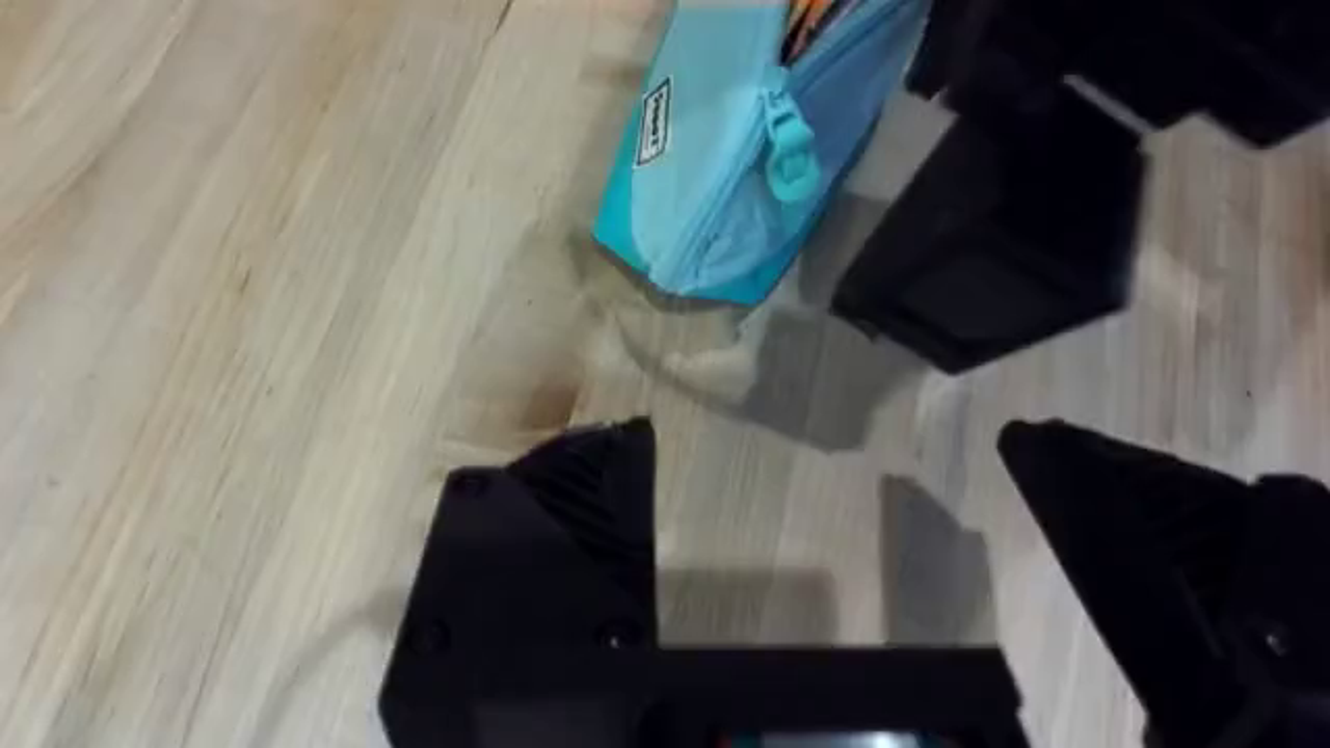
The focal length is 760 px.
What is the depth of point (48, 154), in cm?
32.7
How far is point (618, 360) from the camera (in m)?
0.311
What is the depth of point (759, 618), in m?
0.283
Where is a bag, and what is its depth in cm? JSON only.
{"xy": [728, 167], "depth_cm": 25.3}
